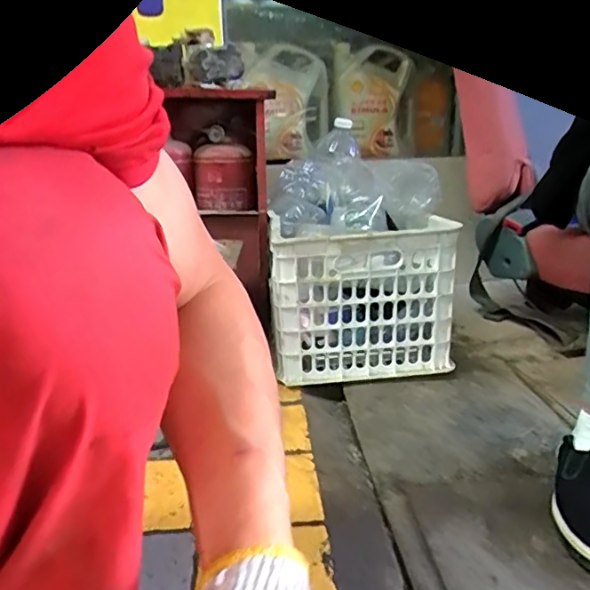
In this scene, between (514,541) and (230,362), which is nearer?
(230,362)

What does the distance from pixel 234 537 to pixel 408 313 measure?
30.05 inches

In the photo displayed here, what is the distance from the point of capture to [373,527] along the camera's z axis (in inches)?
27.18

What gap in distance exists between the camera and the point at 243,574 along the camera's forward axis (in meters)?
0.247

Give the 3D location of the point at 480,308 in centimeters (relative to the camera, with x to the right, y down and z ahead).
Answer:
(45.5, 3.4, 131.8)

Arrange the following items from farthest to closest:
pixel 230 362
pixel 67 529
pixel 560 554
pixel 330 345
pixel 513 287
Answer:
pixel 513 287, pixel 330 345, pixel 560 554, pixel 230 362, pixel 67 529

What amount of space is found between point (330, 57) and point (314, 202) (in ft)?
1.521

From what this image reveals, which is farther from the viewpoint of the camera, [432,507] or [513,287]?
[513,287]

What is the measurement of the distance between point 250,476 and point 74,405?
12.4 centimetres

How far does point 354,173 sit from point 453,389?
1.634ft

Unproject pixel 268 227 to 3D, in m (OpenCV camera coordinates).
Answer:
(-0.056, -0.146, 1.150)

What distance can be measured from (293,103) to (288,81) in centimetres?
5.2

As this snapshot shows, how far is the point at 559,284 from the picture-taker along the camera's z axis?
1088 millimetres

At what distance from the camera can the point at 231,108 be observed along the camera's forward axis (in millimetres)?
1136

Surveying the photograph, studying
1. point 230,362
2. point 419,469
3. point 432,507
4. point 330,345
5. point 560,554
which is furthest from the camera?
point 330,345

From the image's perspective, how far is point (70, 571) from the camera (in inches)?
10.09

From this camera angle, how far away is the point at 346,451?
84.9cm

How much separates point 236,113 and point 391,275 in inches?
19.28

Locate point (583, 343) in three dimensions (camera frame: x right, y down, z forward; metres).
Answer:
(0.642, 0.108, 1.194)

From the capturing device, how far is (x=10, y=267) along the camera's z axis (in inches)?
6.86

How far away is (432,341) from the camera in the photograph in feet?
3.290

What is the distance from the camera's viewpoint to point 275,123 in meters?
1.314

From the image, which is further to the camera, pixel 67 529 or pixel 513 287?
pixel 513 287
